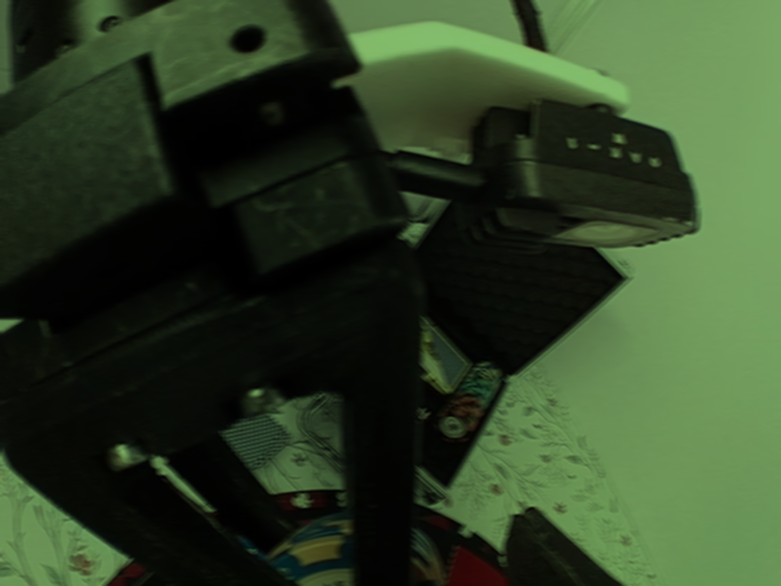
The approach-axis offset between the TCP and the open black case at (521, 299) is 376 mm.
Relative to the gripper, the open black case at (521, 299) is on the right.
